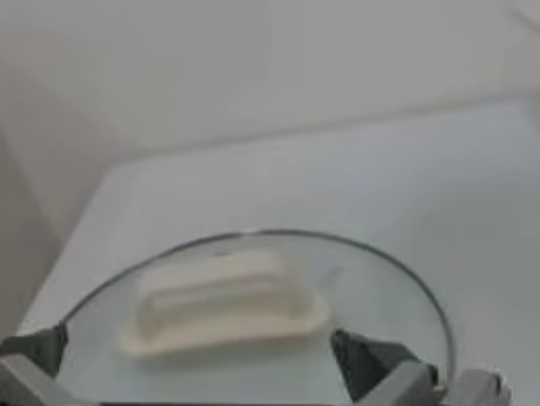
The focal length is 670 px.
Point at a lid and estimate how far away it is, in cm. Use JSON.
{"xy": [284, 372], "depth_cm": 41.7}
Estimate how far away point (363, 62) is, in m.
0.702
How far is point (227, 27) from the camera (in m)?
0.714
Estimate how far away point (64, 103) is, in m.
0.785
